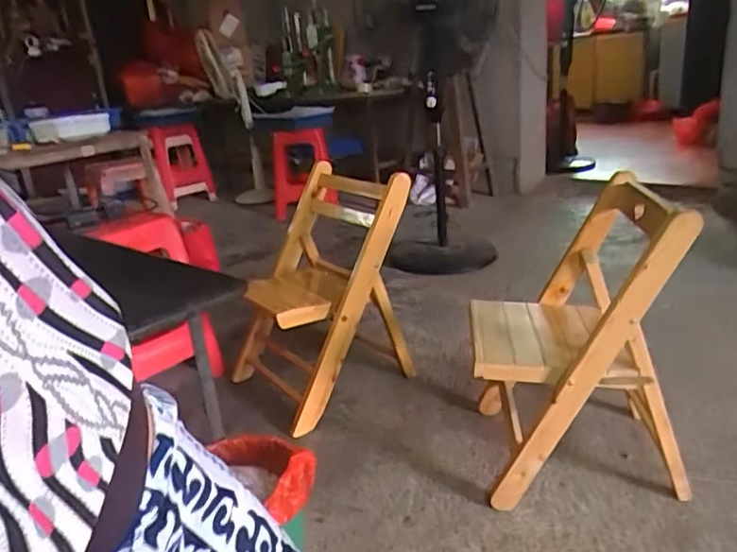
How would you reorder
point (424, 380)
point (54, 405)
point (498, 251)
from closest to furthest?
1. point (54, 405)
2. point (424, 380)
3. point (498, 251)

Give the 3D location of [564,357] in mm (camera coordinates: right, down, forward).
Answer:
(335, 140, 1016)

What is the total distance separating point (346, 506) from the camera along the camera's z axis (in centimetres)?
119.8

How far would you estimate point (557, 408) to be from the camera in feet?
3.284

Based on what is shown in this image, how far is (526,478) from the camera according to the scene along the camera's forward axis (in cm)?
107.0

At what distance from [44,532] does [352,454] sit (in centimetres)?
121.1

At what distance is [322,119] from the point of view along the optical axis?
2.657m

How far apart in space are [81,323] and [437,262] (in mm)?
2252

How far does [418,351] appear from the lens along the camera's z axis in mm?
1771

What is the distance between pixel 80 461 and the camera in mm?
199

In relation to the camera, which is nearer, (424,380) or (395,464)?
(395,464)

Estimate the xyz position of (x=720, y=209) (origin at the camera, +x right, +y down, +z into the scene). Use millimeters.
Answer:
(1405, -266, 2375)

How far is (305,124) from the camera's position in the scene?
2.804m

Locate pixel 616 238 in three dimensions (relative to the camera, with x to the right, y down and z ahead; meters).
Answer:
(0.969, -0.146, 2.323)

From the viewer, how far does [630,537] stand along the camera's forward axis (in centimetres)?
101.4

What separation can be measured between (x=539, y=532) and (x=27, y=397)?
1.064m

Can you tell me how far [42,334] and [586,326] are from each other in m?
1.104

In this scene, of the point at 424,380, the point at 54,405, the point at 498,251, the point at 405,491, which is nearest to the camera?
the point at 54,405

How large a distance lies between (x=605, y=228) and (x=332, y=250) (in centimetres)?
183.7

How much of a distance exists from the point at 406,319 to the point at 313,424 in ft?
2.001

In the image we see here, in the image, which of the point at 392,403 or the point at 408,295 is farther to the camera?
the point at 408,295

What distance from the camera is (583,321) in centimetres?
115.6

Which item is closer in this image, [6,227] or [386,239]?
[6,227]
